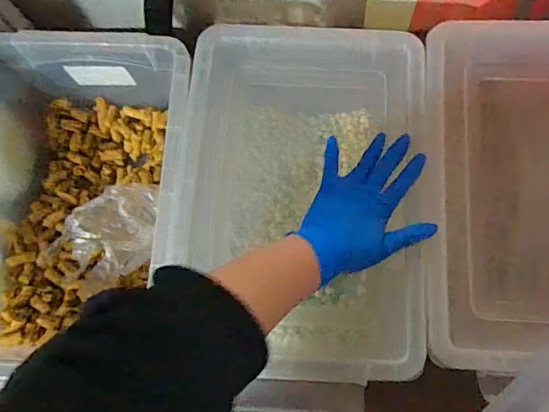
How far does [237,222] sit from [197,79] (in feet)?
0.701

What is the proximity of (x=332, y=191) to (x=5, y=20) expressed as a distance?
680 mm

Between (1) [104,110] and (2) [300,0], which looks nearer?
(1) [104,110]

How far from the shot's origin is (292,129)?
26.71 inches

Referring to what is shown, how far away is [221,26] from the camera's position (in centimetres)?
56.3

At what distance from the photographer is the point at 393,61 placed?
20.92 inches

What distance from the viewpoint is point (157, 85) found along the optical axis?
0.690m

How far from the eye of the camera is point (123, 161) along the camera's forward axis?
0.717 metres

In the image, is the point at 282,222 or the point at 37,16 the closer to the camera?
the point at 282,222

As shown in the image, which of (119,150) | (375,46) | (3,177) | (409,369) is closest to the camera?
(409,369)

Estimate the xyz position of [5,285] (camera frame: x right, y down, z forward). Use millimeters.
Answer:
(-345, 104, 638)

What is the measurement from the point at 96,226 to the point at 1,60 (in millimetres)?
232

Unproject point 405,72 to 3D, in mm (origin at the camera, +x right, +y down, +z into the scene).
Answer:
(156, -157, 523)

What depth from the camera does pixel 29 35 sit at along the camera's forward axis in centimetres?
61.7

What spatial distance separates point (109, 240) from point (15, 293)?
13.8cm

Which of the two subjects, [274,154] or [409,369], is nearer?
[409,369]

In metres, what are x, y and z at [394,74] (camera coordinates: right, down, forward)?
(0.144, -0.156, 0.528)

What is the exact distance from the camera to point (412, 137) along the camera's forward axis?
505 mm

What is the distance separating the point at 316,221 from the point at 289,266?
9.0cm

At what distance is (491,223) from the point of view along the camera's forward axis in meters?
0.463

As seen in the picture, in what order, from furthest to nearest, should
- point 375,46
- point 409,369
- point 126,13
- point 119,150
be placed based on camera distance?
1. point 126,13
2. point 119,150
3. point 375,46
4. point 409,369

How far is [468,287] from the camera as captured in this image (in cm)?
45.2

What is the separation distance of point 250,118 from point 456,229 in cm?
33.9
